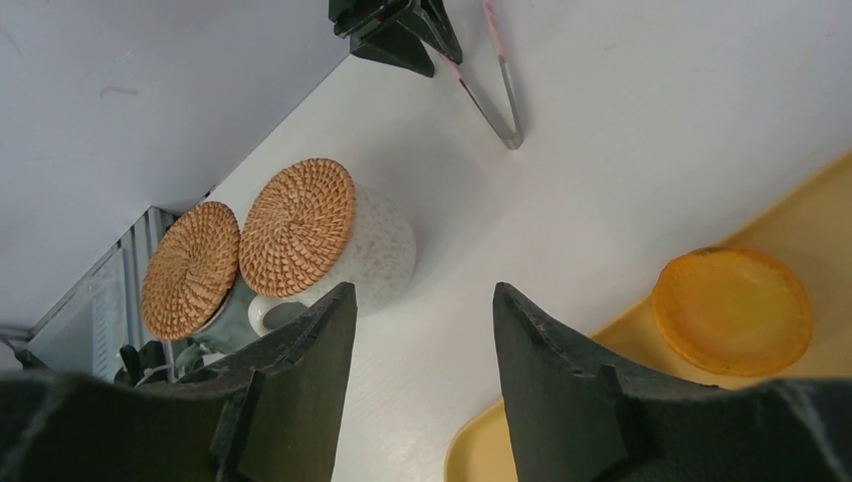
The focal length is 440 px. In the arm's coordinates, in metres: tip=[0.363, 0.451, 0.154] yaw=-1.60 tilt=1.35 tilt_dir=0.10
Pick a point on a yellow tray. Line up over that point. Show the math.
Yellow tray: pixel (800, 231)
Going straight down, the gripper lands at: (544, 353)
Gap right in the image ≈ 0.139 m
Gap up in the image ≈ 0.049 m
Image right, in the arm's axes = (cos(yaw), sin(yaw)) = (cos(-1.60), sin(-1.60)) = (-0.029, -1.000)
Image up, in the arm's axes = (-sin(yaw), cos(yaw)) = (1.000, -0.029)
Move = gap right × image right + gap up × image up = 0.139 × (-0.029, -1.000) + 0.049 × (1.000, -0.029) = (0.045, -0.140) m
Target = tip + move = (0.363, 0.451) + (0.045, -0.140) = (0.408, 0.311) m
Length of the move = √(0.045² + (-0.140)²) = 0.147 m
Lined up to begin with (within 0.02 m)? 0.147 ≥ 0.02, so no
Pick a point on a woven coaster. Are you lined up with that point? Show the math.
Woven coaster: pixel (296, 230)
Going straight down, the gripper lands at: (544, 353)
Gap right in the image ≈ -0.123 m
Gap up in the image ≈ 0.072 m
Image right, in the arm's axes = (cos(yaw), sin(yaw)) = (cos(-1.60), sin(-1.60)) = (-0.029, -1.000)
Image up, in the arm's axes = (-sin(yaw), cos(yaw)) = (1.000, -0.029)
Move = gap right × image right + gap up × image up = -0.123 × (-0.029, -1.000) + 0.072 × (1.000, -0.029) = (0.076, 0.121) m
Target = tip + move = (0.363, 0.451) + (0.076, 0.121) = (0.439, 0.572) m
Length of the move = √(0.076² + 0.121²) = 0.143 m
Lined up (within 0.02 m)? 0.143 ≥ 0.02, so no
